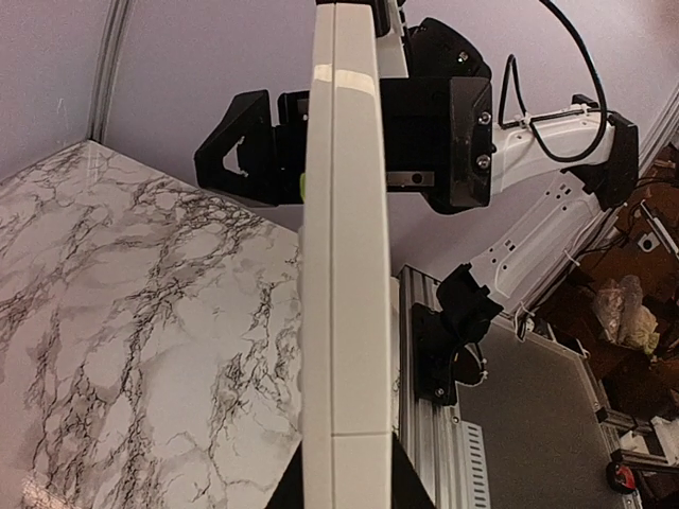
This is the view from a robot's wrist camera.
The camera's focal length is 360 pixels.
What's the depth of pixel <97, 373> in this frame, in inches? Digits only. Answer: 11
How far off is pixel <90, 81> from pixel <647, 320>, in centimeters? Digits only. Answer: 256
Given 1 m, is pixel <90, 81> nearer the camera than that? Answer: Yes
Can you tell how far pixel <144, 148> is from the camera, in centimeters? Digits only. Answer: 64
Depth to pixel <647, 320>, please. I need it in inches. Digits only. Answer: 61
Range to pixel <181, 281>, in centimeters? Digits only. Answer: 44
